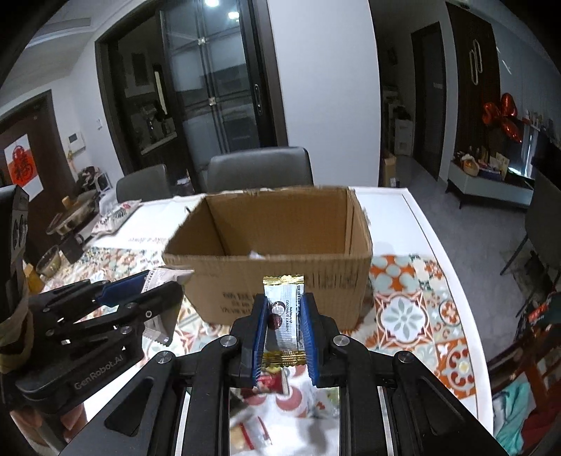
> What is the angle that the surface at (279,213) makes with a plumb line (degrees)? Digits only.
2
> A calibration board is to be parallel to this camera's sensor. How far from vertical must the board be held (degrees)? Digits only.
36
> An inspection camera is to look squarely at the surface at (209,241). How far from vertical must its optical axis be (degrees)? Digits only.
89
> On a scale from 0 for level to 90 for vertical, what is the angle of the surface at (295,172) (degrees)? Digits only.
61
